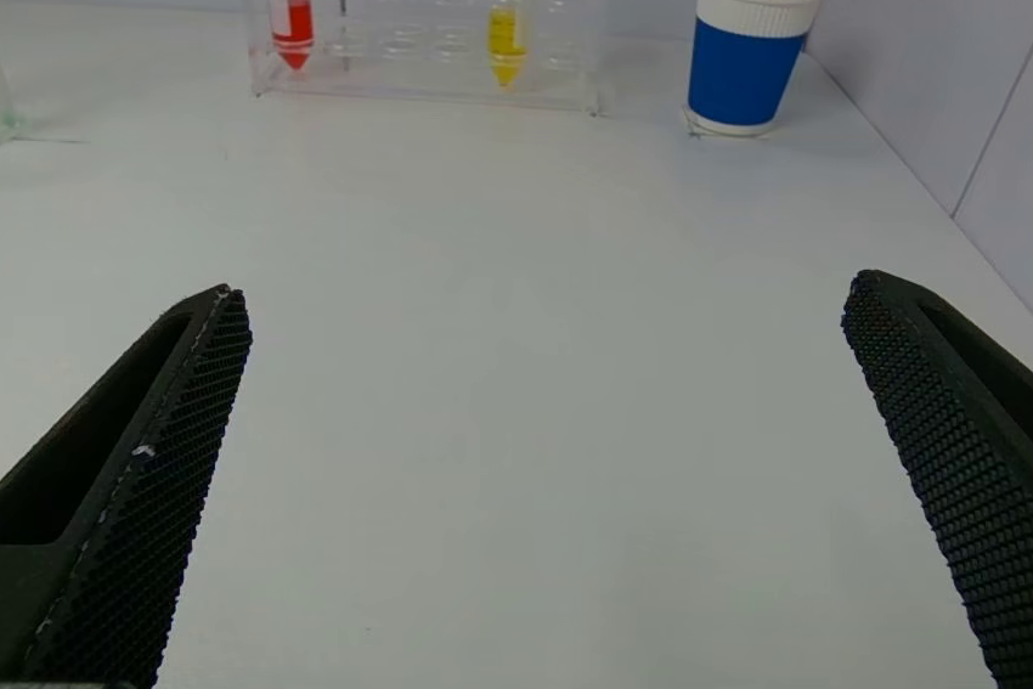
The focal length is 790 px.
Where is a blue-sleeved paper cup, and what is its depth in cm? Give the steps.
Location: (757, 1)
Opposite edges: (694, 46), (796, 56)
Size in the image = sqrt((796 - 694)**2 + (56 - 46)**2) = 102 px
Physical size ~ 6.1 cm
Distance from the camera = focal length * physical size / size in the image = 790 * 6.1 / 102 = 47.2 cm
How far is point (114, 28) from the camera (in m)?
0.626
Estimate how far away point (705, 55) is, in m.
0.494
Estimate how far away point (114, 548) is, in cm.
8.0
